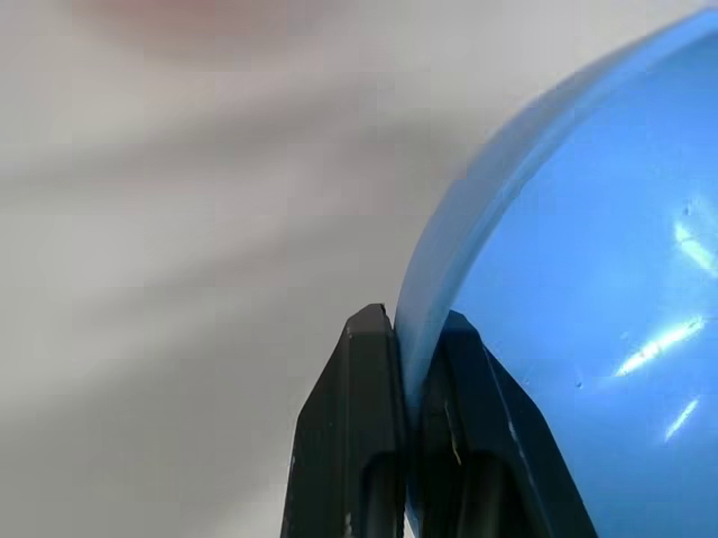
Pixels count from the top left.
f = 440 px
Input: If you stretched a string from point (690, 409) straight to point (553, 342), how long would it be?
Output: Around 5.4 cm, point to point.
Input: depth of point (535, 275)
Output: It's about 12.0 cm away.
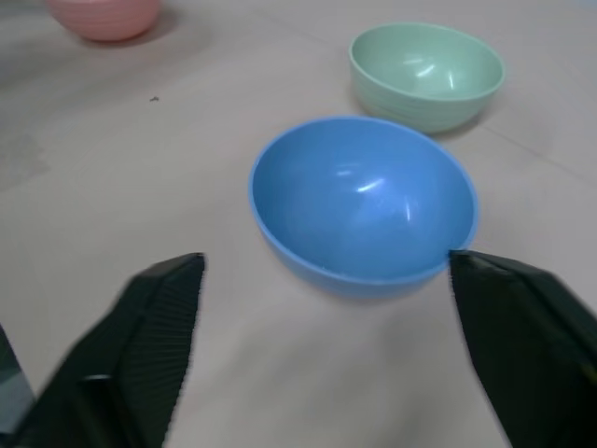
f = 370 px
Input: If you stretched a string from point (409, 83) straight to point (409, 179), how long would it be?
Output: Around 14.8 cm, point to point.
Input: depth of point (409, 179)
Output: It's about 25.3 cm away.
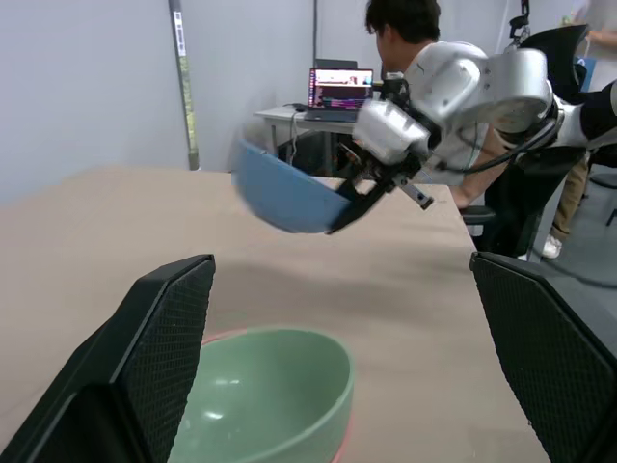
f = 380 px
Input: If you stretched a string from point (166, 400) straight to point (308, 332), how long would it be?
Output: Around 20.4 cm, point to point.
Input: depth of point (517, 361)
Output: It's about 8.1 cm away.
